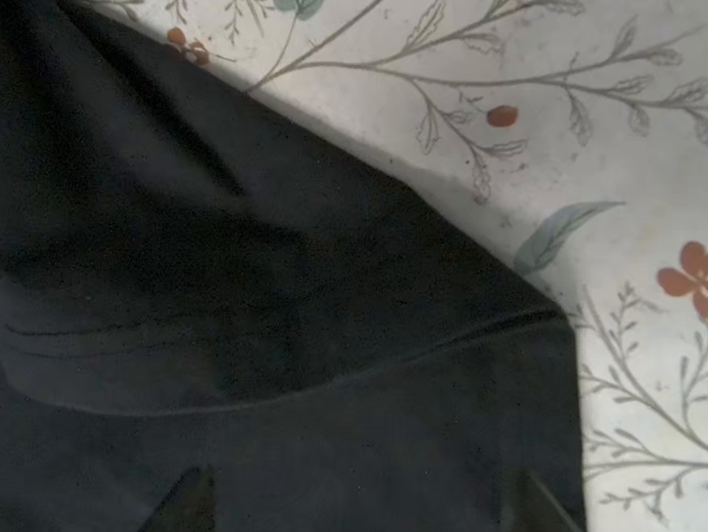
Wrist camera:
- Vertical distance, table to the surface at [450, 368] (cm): 0.0
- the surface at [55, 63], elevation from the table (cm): 1.6
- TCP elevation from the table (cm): 7.2
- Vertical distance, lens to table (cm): 15.6
